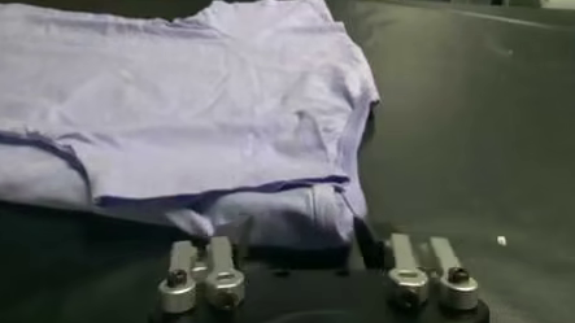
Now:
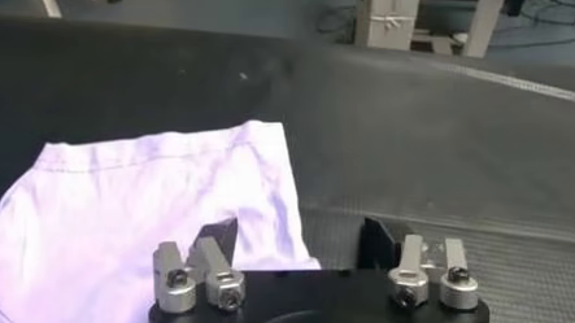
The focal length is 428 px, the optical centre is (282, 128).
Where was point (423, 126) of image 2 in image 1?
[376, 21]
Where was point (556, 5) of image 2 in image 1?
hidden
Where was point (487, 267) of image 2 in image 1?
[402, 59]
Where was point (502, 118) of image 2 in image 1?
[420, 18]
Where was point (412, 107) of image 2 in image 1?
[370, 15]
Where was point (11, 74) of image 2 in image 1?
[139, 5]
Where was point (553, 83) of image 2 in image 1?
[451, 7]
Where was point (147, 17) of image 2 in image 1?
hidden
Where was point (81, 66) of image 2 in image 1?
[180, 2]
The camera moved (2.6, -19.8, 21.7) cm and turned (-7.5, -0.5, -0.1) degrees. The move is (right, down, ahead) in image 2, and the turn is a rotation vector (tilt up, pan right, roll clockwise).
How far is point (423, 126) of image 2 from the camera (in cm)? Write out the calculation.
Match in image 1: (376, 21)
Lens distortion: small
Without the rotation = (376, 21) rotated by (7.5, 0.5, 0.1) degrees = (384, -41)
Disparity in y = -41 - 126 = -167 px
Pixels from centre = -41 - 128 = -169 px
Depth = (focal length · move down - pixels from centre · move ahead) / disparity = (428 · (-19.8) - (-169) · 21.7) / (-167) = (-8474.4 - (-3667.3)) / (-167) = -4807.1 / (-167) = 28.8 cm
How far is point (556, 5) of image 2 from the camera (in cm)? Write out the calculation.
Match in image 1: hidden, so can't triangulate
Depth ≈ 204.2 cm
